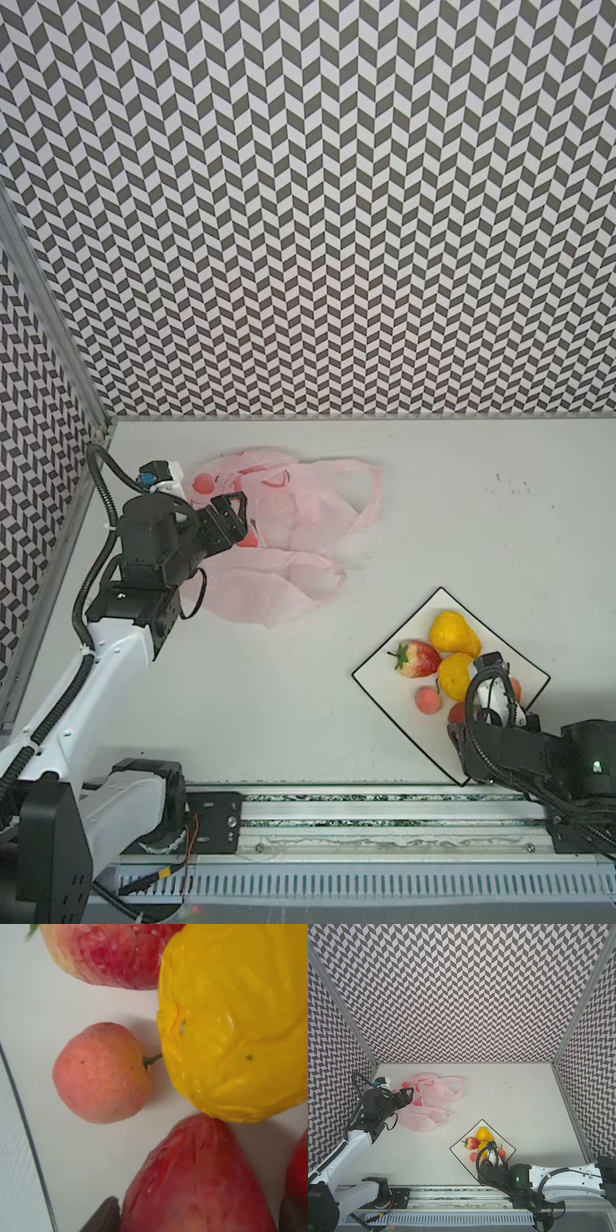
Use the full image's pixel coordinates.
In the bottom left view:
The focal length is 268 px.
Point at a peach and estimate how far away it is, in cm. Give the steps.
Location: (101, 1071)
Edge pixels: (56, 1089), (143, 1060)
Span in pixels = sqrt((143 - 56)^2 + (1089 - 1060)^2) = 92 px
Actual span: about 3.5 cm
Depth = focal length * actual span / span in pixels = 268 * 3.5 / 92 = 10.2 cm
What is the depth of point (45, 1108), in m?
0.148
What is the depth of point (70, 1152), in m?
0.141
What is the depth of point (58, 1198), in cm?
14.0
